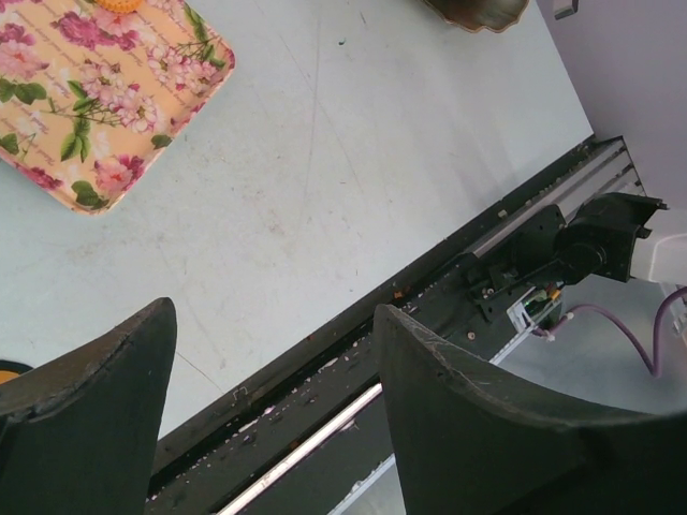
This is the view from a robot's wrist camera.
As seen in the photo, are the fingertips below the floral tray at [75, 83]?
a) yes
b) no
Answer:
a
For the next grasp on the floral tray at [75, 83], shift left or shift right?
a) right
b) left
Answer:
b
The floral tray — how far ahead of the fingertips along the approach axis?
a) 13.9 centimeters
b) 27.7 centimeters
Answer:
b
